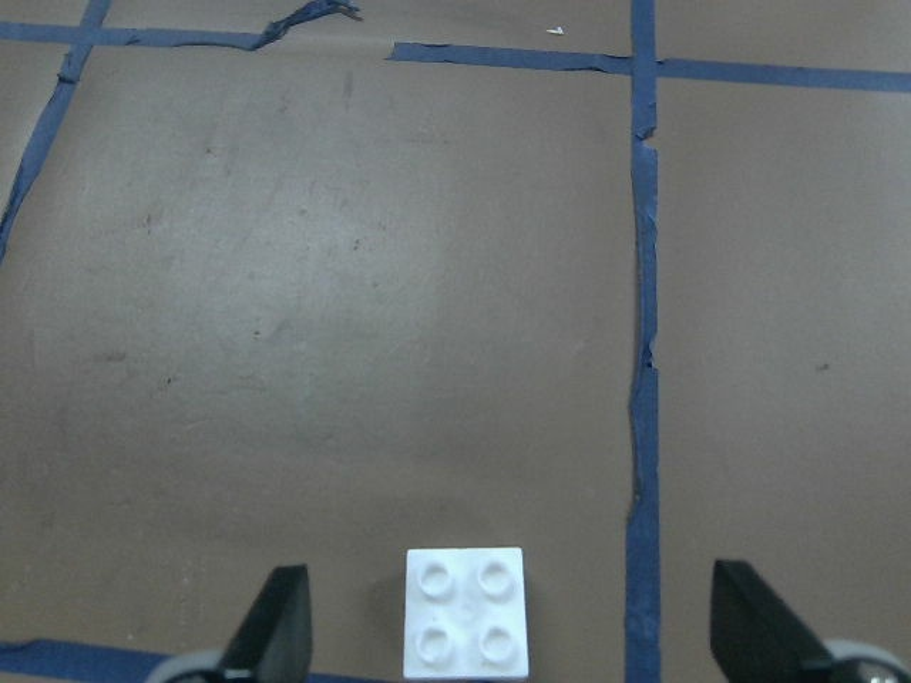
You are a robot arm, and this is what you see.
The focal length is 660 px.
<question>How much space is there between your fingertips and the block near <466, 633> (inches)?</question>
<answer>0.8 in</answer>
